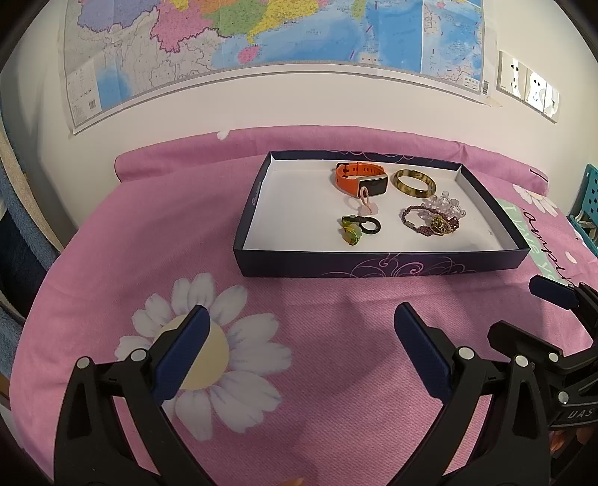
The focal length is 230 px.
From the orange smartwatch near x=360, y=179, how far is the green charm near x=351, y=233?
~3.0 in

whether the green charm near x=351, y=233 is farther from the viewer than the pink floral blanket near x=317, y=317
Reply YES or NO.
YES

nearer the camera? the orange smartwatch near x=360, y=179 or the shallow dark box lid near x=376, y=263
the shallow dark box lid

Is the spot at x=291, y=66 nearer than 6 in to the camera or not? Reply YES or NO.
NO

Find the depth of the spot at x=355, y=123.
~13.5 in

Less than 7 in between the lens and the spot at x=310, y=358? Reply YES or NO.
YES

